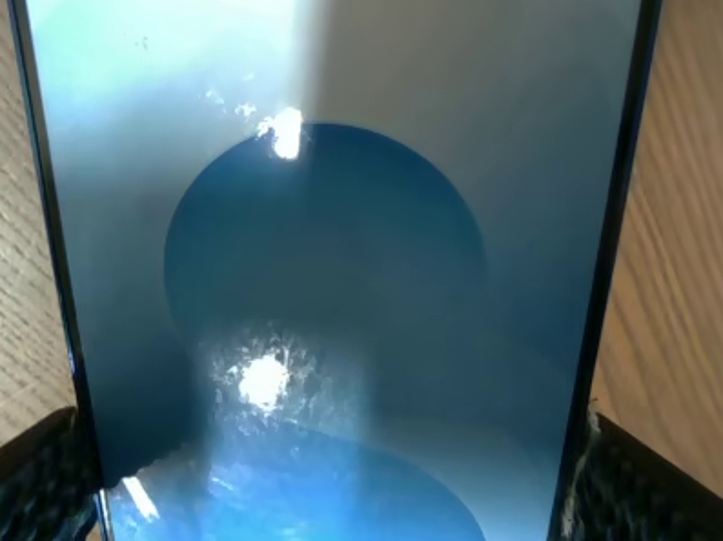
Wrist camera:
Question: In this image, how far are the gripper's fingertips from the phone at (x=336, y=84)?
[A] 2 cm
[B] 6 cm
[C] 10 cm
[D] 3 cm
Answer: [B]

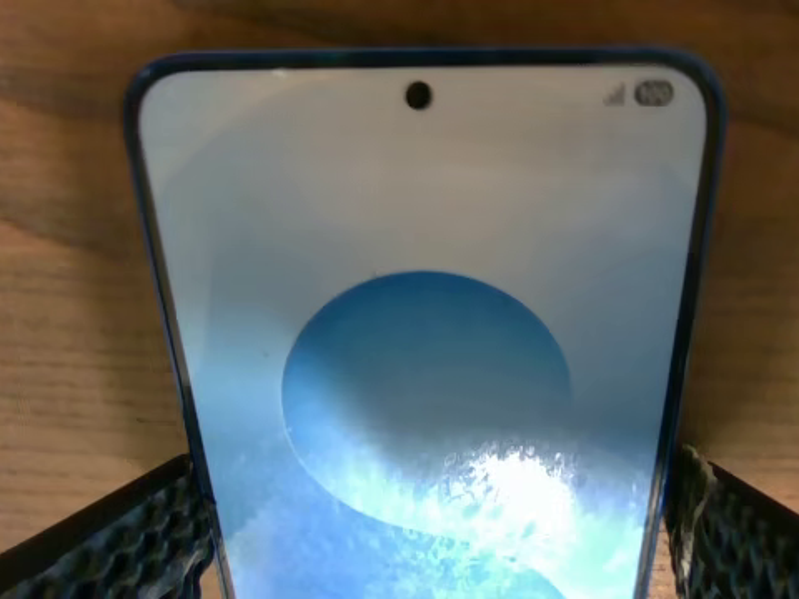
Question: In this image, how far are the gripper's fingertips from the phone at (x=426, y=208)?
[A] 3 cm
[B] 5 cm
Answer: [B]

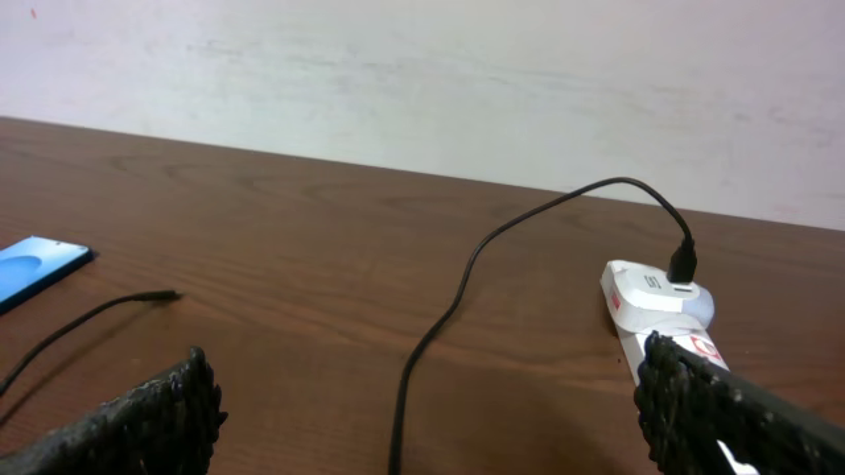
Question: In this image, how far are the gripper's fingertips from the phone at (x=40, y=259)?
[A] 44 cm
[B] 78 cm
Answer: [A]

